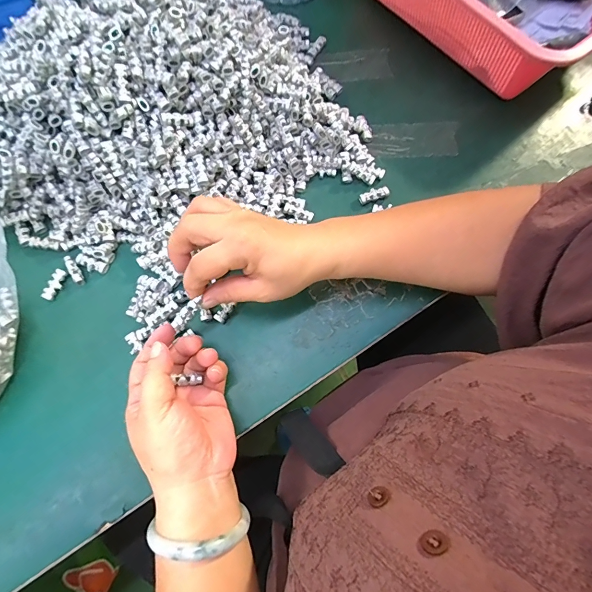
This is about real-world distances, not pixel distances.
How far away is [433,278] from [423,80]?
0.255 meters

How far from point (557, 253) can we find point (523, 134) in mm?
216

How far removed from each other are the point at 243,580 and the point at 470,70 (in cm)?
52.8

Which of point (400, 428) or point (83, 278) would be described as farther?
point (83, 278)

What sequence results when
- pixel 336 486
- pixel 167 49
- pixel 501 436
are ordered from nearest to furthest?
1. pixel 501 436
2. pixel 336 486
3. pixel 167 49

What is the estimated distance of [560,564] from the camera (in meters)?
0.150

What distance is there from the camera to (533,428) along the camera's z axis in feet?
0.608

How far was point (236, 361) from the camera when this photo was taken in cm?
32.1

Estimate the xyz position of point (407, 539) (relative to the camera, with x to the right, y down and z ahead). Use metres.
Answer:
(0.056, 0.124, 0.181)

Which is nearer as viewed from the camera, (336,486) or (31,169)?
(336,486)

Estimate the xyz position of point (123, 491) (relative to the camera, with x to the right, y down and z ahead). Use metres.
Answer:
(-0.141, 0.159, 0.290)

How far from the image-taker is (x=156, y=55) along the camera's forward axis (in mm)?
319

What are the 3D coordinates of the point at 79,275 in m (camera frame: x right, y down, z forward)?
(-0.203, -0.019, 0.334)

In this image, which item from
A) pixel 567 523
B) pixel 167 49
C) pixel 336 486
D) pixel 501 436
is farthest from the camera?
pixel 167 49

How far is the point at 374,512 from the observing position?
19.8cm

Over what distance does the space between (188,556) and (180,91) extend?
0.369 meters

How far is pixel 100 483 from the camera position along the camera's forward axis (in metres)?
0.292

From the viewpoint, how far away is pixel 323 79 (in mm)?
398

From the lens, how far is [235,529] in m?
0.238

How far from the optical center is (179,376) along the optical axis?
0.942 ft

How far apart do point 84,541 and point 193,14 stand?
0.469 meters

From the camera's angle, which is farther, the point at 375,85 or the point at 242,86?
the point at 375,85

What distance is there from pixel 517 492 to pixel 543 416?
0.041 meters
